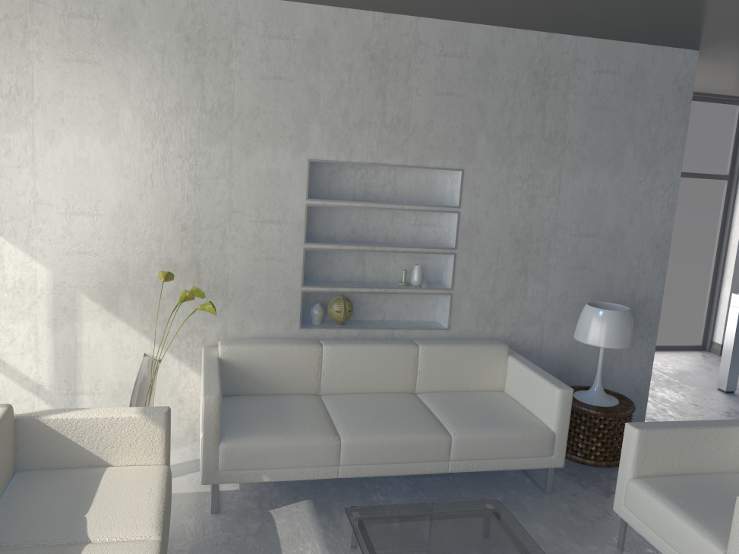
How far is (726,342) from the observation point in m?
5.53

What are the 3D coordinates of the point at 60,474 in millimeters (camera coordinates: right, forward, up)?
(-1232, 2673, -789)

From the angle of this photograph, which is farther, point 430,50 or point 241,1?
point 430,50

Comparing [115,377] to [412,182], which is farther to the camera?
[412,182]

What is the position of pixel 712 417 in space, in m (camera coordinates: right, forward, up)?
(2.51, 4.96, -1.03)

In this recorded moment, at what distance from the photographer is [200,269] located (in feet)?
12.3

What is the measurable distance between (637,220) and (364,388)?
2081 mm

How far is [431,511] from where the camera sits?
296cm

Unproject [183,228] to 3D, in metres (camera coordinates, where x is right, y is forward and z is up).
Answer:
(-1.02, 3.69, 0.27)

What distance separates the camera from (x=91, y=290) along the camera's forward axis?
11.9ft

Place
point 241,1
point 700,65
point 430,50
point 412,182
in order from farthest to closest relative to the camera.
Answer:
point 700,65 → point 412,182 → point 430,50 → point 241,1

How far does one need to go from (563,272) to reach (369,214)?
1299 millimetres

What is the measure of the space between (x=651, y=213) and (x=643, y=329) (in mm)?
778

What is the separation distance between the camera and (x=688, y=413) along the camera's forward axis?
197 inches

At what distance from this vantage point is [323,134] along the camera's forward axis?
378cm

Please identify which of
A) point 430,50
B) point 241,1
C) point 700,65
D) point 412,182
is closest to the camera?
point 241,1

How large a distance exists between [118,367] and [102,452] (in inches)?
40.6

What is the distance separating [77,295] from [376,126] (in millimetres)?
1891

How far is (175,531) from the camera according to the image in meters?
3.01

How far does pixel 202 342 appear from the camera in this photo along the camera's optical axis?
3.83 metres

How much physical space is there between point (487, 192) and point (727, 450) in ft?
6.15

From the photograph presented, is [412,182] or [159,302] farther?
[412,182]

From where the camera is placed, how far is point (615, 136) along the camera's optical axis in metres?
4.21
